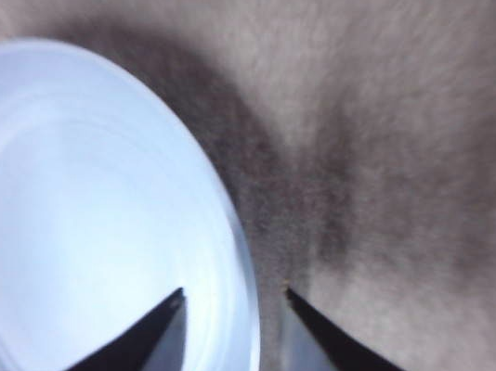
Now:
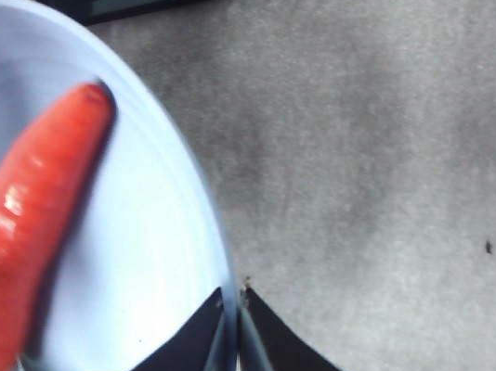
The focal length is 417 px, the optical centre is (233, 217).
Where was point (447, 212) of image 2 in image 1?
[453, 268]
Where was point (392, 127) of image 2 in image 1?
[376, 137]
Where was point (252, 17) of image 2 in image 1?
out of view
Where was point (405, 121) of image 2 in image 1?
[396, 128]
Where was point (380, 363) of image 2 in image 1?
out of view
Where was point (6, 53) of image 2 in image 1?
out of view
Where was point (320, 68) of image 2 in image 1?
[271, 39]
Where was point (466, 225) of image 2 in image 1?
[481, 289]
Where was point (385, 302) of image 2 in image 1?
out of view
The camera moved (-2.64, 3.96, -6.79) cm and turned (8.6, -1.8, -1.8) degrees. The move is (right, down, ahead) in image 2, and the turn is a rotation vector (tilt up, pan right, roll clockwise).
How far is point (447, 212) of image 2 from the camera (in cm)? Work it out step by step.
Same point in image 1: (453, 268)
Lens distortion: small
With the camera's turn undone = (453, 268) rotated by (-8.6, 1.8, 1.8) degrees = (475, 342)
Parallax in y = 342 - 212 = 130 px
Pixels from centre = 342 - 217 = 125 px
Depth = (focal length × move down - pixels from centre × move ahead) / parallax = (417 × 3.96 - 125 × (-6.79)) / 130 = (1651.32 - (-848.75)) / 130 = 2500.07 / 130 = 19.2 cm
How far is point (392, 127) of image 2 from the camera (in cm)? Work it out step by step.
Same point in image 1: (376, 137)
Lens distortion: small
With the camera's turn undone = (376, 137) rotated by (-8.6, 1.8, 1.8) degrees = (390, 205)
Parallax in y = 205 - 127 = 78 px
Pixels from centre = 205 - 217 = -12 px
Depth = (focal length × move down - pixels from centre × move ahead) / parallax = (417 × 3.96 - (-12) × (-6.79)) / 78 = (1651.32 - 81.48) / 78 = 1569.84 / 78 = 20.1 cm
